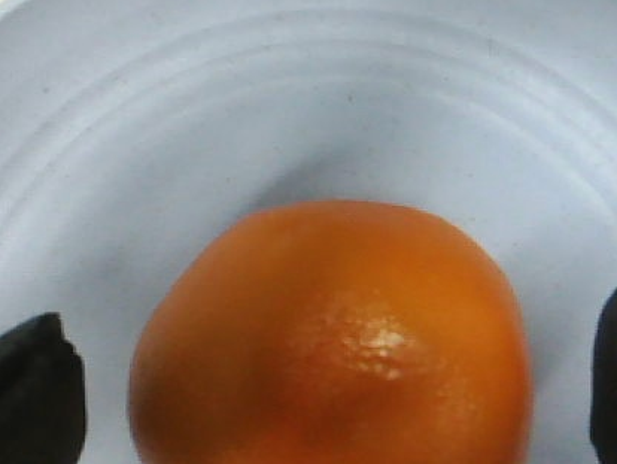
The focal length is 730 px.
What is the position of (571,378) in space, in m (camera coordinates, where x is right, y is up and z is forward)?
(0.064, -0.035, 0.174)

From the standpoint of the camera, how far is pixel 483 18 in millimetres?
170

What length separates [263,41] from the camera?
0.579 ft

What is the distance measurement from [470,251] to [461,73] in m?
0.063

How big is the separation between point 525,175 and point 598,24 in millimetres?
39

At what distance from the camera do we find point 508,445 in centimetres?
12.0

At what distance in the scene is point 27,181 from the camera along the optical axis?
0.173 metres

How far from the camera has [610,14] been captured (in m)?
0.160

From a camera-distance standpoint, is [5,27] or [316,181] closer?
[5,27]

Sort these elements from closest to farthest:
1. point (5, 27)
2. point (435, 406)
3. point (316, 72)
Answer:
1. point (435, 406)
2. point (5, 27)
3. point (316, 72)

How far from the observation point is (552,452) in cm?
17.2

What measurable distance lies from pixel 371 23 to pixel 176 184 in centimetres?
6.1

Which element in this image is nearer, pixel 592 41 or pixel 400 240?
pixel 400 240

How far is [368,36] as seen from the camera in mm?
177

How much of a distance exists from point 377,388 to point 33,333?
0.051 metres

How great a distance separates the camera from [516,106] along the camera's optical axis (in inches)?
6.95

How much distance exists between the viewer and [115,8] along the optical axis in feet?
0.543

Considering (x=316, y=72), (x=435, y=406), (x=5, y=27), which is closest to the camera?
(x=435, y=406)

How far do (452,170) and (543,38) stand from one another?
38mm

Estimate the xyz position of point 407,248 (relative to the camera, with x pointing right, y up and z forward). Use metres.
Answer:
(0.017, -0.003, 0.122)

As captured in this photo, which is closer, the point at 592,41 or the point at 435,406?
the point at 435,406

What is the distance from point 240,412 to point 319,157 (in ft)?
0.272

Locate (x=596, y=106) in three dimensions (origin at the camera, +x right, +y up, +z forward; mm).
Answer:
(69, 30, 170)
